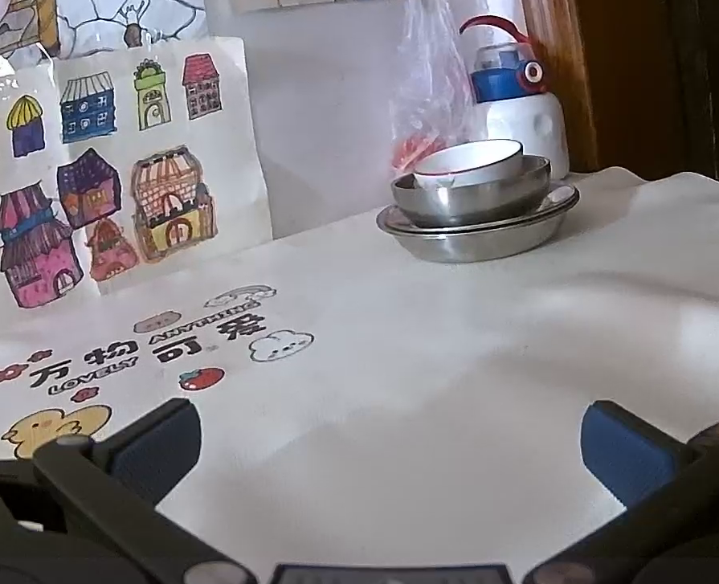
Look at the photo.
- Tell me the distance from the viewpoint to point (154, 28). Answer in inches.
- Approx. 20.1 inches
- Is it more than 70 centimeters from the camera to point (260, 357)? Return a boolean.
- False
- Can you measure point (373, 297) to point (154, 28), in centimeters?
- Approx. 34.7 centimeters
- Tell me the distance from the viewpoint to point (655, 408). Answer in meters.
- Approx. 0.217 meters
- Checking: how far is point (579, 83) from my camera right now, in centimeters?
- Approx. 61.6 centimeters
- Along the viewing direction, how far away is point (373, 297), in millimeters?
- Approx. 405 millimeters
